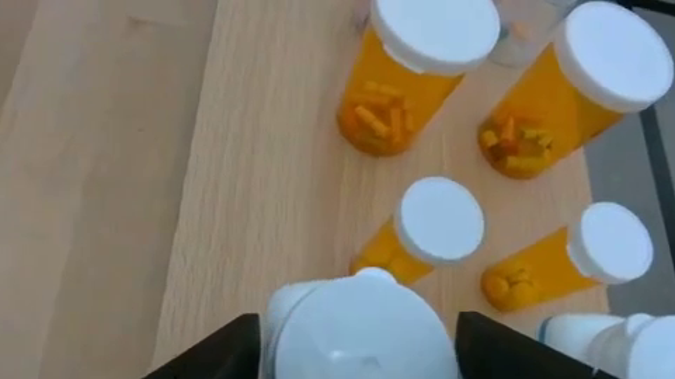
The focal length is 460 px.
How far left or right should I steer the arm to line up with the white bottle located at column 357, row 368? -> 0.2 centimetres left.
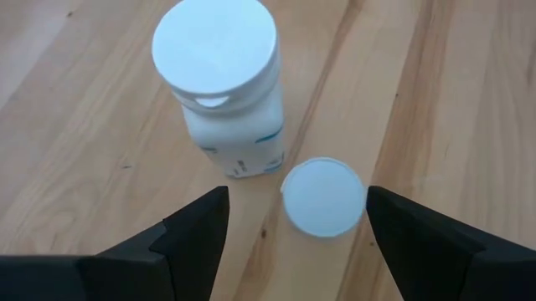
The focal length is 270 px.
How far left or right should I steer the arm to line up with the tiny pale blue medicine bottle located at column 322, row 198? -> 0.7 centimetres right.
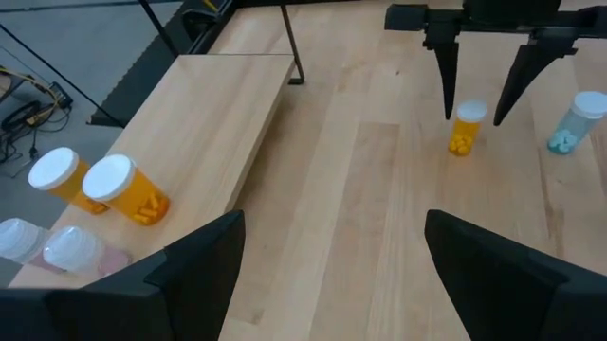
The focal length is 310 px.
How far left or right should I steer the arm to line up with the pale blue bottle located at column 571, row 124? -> 23.2 centimetres right.
